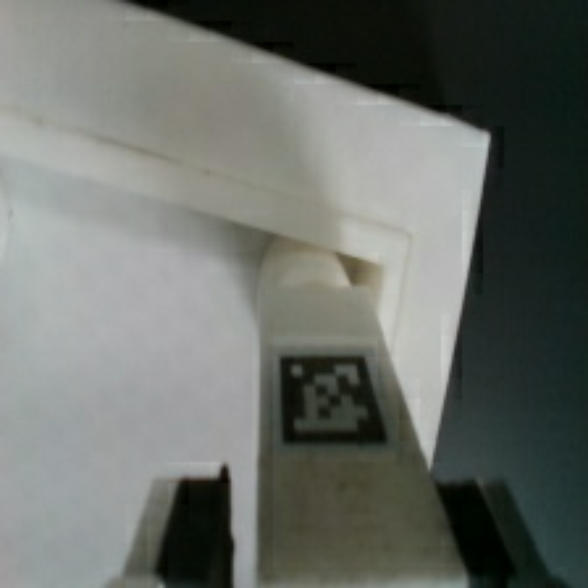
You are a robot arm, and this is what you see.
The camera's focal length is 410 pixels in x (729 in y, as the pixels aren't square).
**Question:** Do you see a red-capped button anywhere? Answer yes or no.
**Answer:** no

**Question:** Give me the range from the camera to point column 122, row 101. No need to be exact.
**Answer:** around 11 cm

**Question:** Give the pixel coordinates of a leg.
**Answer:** column 337, row 395

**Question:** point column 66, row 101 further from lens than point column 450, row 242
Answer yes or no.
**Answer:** no

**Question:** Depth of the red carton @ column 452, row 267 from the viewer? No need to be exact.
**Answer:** no red carton in this image

